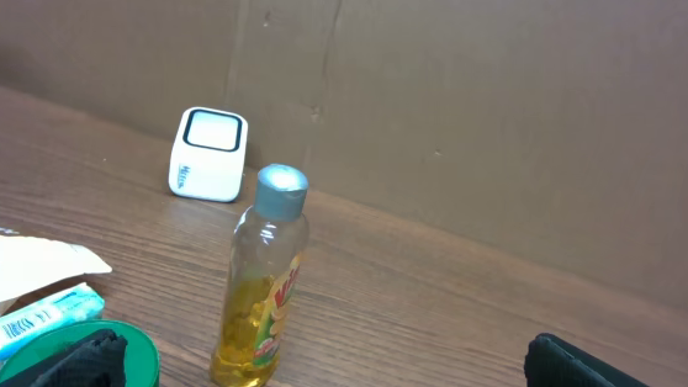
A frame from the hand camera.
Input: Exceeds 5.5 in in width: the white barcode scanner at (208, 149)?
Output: No
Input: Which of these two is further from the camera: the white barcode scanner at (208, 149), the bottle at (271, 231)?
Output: The white barcode scanner
